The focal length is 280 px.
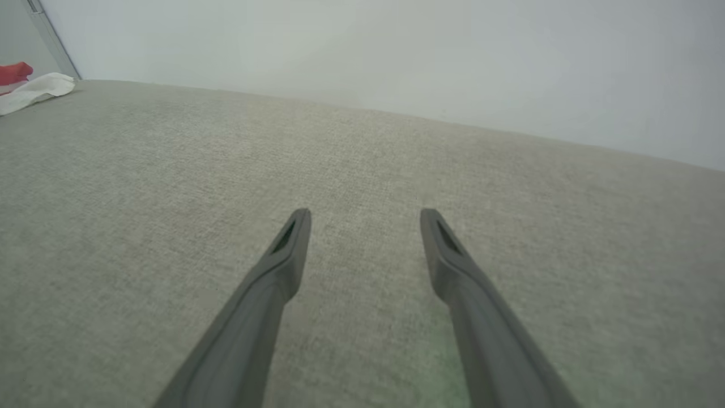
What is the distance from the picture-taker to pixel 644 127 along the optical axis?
0.358 m

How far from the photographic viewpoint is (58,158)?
0.620ft

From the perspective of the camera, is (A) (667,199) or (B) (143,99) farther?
(B) (143,99)

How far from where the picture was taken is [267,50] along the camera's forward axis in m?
0.470

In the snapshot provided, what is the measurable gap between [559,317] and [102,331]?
0.169m

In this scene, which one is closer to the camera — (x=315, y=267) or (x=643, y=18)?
(x=315, y=267)

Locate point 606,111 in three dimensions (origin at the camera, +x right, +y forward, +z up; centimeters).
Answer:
(33.3, 36.2, 12.4)

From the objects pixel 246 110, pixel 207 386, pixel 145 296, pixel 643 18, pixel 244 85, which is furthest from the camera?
pixel 244 85

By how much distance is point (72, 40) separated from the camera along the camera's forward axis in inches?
23.81

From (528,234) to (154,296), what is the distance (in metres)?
0.169

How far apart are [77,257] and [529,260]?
206 millimetres

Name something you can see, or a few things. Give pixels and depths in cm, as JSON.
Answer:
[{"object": "grey cushion", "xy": [363, 158], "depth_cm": 19.0}, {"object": "wall", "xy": [397, 56], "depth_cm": 41.0}]

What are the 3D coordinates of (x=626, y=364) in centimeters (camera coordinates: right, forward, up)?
(9.0, 8.9, -5.5)

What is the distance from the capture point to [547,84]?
0.368 m

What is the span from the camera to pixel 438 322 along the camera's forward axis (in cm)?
10.0

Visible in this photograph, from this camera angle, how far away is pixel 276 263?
8.3 centimetres

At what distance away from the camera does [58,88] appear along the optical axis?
0.317 m

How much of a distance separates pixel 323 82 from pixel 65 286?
0.439m
